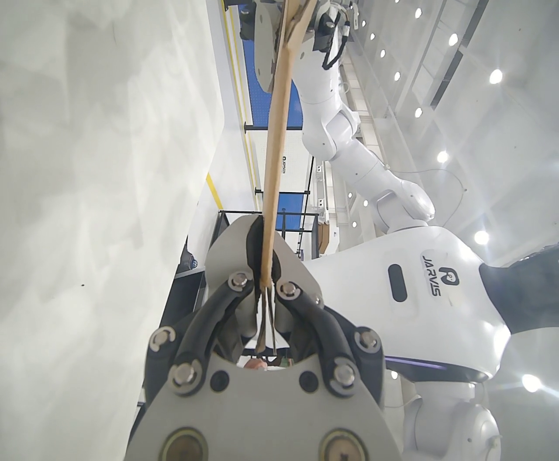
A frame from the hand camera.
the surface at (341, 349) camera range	0.065 m
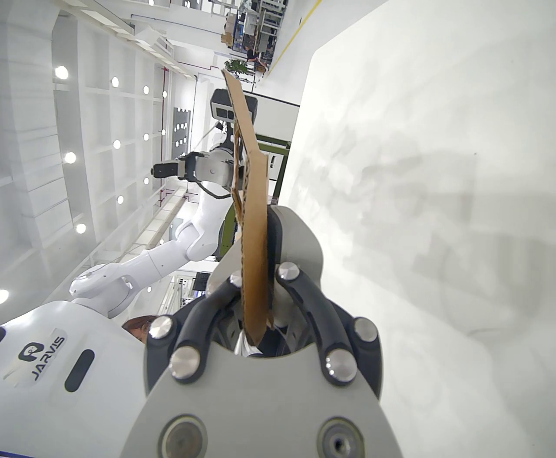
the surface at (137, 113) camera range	5.563 m
